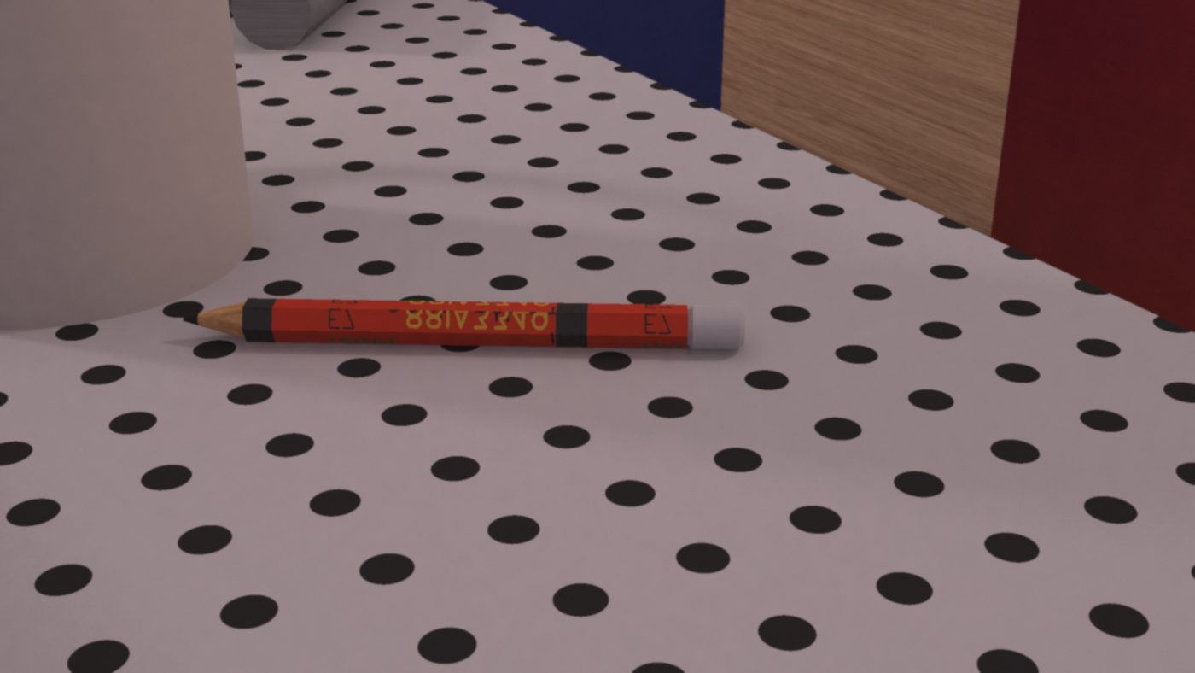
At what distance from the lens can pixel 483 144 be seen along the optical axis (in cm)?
40.4

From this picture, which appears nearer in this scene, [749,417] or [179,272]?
[749,417]

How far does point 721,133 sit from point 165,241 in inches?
6.51

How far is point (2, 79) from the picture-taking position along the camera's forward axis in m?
0.279

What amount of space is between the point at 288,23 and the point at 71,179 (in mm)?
207

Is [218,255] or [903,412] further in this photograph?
[218,255]

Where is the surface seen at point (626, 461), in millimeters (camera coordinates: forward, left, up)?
(255, -5, -21)

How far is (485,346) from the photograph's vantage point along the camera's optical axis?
0.294m

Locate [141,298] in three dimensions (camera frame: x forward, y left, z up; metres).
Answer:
(0.307, 0.093, 0.008)

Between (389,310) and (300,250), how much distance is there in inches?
2.21

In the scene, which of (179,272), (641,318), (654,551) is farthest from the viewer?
(179,272)

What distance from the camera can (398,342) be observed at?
0.293 meters

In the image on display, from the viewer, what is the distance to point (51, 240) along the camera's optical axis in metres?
0.294

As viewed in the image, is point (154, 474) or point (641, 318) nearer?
point (154, 474)

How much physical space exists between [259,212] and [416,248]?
4.5 cm

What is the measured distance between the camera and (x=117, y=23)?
0.285m

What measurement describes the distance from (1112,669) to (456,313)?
0.454ft

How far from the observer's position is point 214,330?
300mm

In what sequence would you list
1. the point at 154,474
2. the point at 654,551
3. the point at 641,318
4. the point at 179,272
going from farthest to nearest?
the point at 179,272 → the point at 641,318 → the point at 154,474 → the point at 654,551

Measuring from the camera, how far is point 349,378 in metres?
0.282

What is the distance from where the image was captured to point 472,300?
0.314 m

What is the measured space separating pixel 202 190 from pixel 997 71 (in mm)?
3120

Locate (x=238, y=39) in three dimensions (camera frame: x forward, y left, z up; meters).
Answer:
(0.501, 0.120, 0.099)
